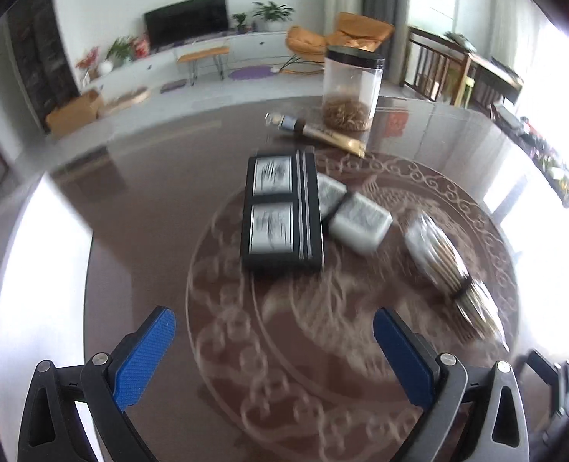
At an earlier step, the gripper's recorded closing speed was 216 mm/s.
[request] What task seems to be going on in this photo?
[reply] A gripper seems to be about to pick up or sort small items on a table.
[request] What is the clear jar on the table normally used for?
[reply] It is used for storing things such as dry food or small items.
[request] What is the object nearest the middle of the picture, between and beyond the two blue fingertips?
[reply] A glossy black rectangular box-like object
[request] As seen in the photo, which lies farther from the camera: the tabletop at <144, 213> or the black box at <282, 208>?
[reply] tabletop
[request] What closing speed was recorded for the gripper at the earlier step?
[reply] 216 mm/s
[request] Tell me the distance from the camera to the spot at <359, 222>. [cm]
[reply] 19.3
[request] What's the distance to pixel <304, 338> from the camera position (cm)?
[reply] 15.6
